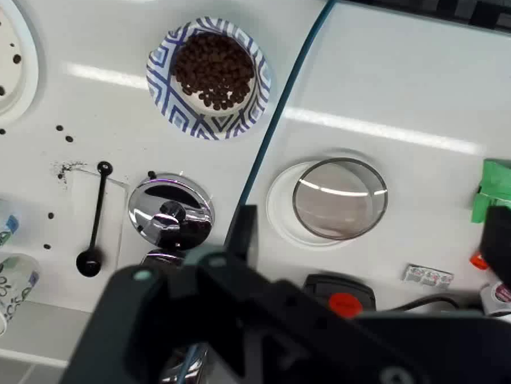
Find the true width of the lid at <340, 192>. Answer in inches.
Roughly 5.2 inches
